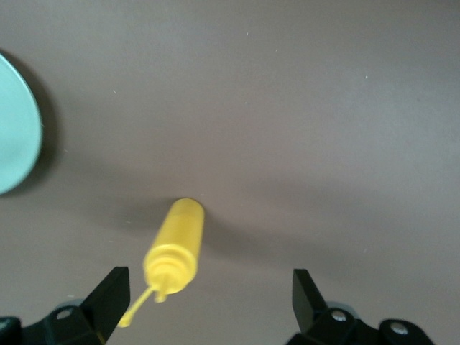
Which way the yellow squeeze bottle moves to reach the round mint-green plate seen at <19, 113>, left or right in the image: left.
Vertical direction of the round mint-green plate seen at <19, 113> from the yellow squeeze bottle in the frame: up
